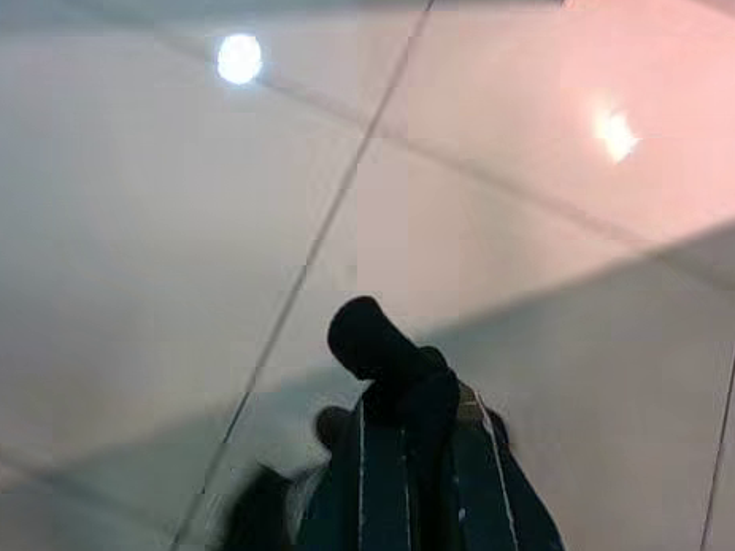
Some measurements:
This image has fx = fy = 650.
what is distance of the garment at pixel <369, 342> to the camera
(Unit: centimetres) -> approximately 9.3 cm
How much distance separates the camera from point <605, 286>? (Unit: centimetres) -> approximately 79.2 cm
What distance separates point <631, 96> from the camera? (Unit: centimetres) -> approximately 89.1 cm
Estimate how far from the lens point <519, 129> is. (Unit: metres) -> approximately 0.833 m
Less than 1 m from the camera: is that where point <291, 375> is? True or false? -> true
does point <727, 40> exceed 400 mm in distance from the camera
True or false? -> true
